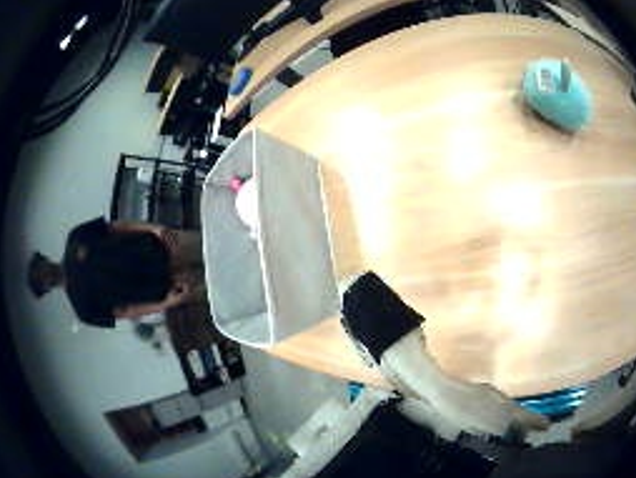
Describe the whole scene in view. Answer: A light wooden table holds a grey open bin with something pale and pink inside, and a teal object sits farther along the tabletop. A person in dark clothing is in the room beyond the table, and a robot arm or similar pale device with a black end reaches over the table's edge. The view is turned sideways and curved by a wide-angle lens.
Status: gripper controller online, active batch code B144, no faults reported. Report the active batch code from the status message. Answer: B144
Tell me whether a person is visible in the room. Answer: Yes, a person is visible.
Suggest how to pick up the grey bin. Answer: Grip it by its rim and keep it level.
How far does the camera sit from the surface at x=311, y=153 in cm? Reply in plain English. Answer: Looks like 40.5 centimetres.
